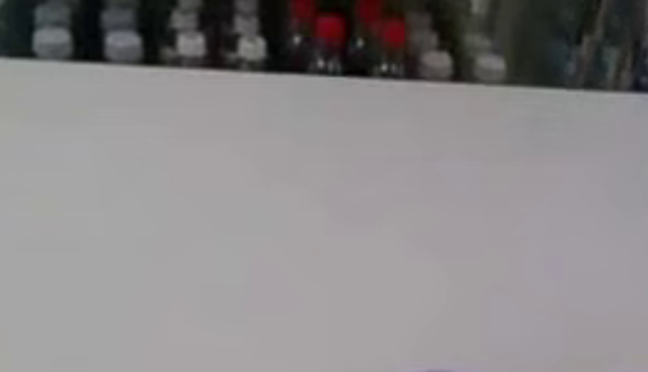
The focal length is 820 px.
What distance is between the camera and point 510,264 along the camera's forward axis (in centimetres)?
29.9

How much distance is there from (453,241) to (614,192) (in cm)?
9.1

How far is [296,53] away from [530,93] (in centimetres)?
58.7

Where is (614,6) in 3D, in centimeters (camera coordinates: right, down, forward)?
(31.5, -19.4, 86.7)

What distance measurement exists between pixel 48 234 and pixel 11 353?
2.19 inches

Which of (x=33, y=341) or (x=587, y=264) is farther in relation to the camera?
(x=587, y=264)

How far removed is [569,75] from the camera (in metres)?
0.948

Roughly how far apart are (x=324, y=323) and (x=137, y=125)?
0.444 feet

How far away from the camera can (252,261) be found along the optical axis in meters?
0.285

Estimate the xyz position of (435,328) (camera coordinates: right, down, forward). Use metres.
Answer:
(0.037, 0.047, 0.266)

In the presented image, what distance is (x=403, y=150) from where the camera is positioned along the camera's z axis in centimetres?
35.7

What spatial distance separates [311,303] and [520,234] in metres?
0.094

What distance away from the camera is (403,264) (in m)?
0.293

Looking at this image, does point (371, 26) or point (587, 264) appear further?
point (371, 26)

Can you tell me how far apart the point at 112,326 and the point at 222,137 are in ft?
0.385

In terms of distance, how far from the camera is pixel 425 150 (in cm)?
35.9

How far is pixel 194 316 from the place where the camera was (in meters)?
0.260

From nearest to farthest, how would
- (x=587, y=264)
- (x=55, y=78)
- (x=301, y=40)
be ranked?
(x=587, y=264) → (x=55, y=78) → (x=301, y=40)

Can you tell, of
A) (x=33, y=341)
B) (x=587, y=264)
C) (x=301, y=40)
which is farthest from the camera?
(x=301, y=40)

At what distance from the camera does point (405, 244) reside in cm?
30.1

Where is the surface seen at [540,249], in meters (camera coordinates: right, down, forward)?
(0.084, 0.024, 0.308)

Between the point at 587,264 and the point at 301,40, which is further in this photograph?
the point at 301,40

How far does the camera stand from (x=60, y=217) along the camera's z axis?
29.5cm
